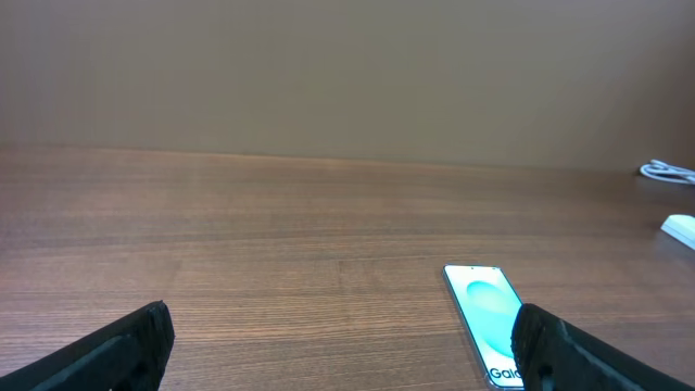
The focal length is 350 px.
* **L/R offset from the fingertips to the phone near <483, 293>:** 14 cm to the right
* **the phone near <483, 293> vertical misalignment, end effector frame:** 18 cm down
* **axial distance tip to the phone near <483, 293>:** 21 cm
